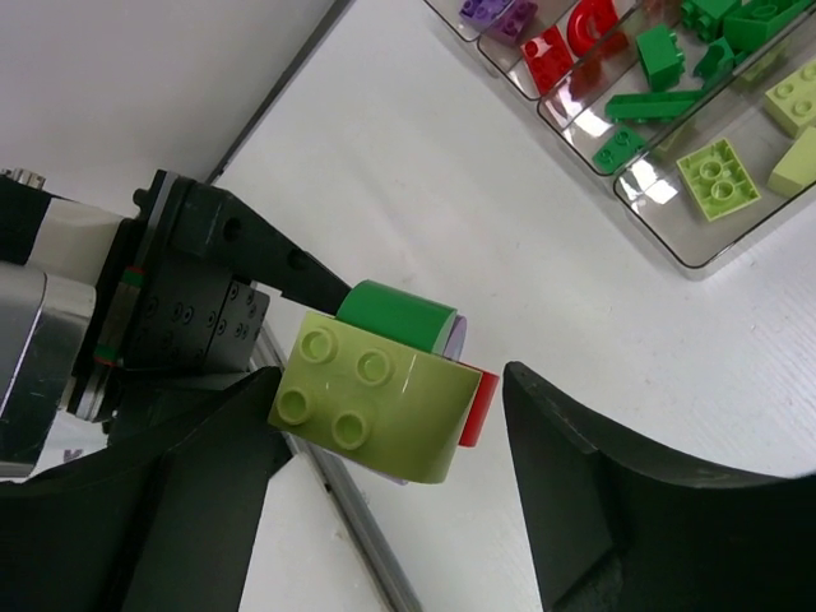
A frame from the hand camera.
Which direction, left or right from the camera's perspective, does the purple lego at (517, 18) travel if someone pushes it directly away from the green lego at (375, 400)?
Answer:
right
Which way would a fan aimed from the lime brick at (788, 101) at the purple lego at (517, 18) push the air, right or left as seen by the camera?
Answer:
left
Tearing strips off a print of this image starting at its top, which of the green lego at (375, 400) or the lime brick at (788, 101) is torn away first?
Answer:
the lime brick
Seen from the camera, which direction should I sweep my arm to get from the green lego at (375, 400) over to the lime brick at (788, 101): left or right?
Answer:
right
